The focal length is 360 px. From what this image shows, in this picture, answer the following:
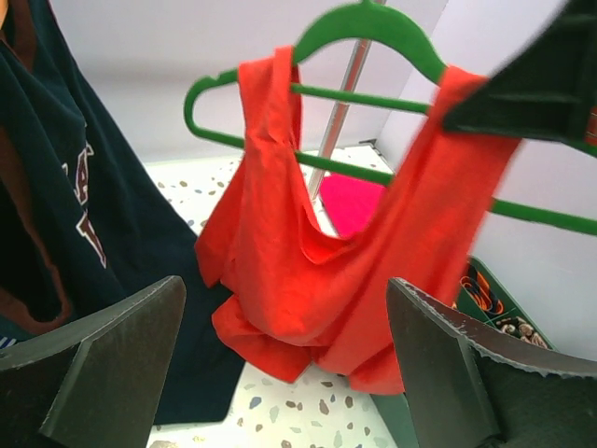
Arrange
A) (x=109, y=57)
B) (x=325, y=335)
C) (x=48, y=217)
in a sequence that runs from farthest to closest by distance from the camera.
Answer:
(x=109, y=57) → (x=325, y=335) → (x=48, y=217)

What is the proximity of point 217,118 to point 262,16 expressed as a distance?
210 mm

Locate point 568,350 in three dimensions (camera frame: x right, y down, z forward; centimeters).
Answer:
(51.8, 24.2, 70.5)

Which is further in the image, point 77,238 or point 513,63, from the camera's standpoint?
point 77,238

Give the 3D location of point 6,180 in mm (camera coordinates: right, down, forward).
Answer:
(-205, -32, 248)

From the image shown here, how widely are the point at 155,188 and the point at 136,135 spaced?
201 mm

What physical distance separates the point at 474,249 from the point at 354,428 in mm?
533

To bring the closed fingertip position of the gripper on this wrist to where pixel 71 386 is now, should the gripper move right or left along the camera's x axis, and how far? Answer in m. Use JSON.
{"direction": "left", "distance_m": 0.041}

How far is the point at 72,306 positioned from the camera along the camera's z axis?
0.332 metres

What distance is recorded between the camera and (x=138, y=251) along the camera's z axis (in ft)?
1.659

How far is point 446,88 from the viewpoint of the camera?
243mm

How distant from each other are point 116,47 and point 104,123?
0.190 metres

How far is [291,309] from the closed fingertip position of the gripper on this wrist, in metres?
0.242

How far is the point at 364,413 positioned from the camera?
500 mm

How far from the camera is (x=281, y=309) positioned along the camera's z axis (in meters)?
0.384

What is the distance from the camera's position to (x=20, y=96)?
232 mm

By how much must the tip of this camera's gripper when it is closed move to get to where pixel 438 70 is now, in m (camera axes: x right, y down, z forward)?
(0.099, -0.130, 0.096)

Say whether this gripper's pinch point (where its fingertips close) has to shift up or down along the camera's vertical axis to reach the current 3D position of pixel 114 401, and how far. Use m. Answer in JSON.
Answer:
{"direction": "down", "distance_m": 0.021}

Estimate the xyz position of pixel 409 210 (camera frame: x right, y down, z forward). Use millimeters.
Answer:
(84, -13, 291)

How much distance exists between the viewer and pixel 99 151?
0.440 metres

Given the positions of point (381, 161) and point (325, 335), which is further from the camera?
point (381, 161)

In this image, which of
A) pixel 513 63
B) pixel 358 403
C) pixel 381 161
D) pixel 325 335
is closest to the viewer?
pixel 513 63

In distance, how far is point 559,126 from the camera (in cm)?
21.6

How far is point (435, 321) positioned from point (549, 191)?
2.430 feet

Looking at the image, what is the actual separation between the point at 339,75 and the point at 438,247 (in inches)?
24.49

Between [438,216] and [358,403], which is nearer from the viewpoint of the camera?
[438,216]

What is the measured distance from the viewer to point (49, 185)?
26.8 cm
